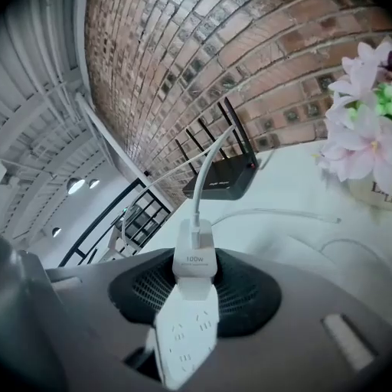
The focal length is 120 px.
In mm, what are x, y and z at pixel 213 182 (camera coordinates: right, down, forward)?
(49, -38, 326)

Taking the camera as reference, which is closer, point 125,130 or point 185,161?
point 185,161

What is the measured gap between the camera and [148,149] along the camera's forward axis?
1012mm

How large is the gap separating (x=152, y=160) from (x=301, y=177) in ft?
4.07

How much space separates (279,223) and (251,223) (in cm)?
5.1

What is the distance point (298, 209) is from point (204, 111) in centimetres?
45.9

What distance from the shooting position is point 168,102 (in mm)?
464

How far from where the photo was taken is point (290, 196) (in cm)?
18.1

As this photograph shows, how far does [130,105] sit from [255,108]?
85.7 centimetres

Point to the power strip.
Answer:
(183, 337)

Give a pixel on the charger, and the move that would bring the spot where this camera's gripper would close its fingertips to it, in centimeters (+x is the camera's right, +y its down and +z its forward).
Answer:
(194, 260), offset (0.4, 0.1, -2.5)

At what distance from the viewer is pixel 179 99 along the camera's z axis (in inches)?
16.29

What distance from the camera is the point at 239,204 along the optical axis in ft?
0.84

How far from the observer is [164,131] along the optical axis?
25.99 inches

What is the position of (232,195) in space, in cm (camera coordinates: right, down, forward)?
(8.9, -0.1, 26.9)

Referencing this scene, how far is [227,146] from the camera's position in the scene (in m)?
0.46

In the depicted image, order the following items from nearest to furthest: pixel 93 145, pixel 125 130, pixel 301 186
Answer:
pixel 301 186 → pixel 125 130 → pixel 93 145

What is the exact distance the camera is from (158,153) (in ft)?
3.10

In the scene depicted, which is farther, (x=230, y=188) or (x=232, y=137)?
(x=232, y=137)
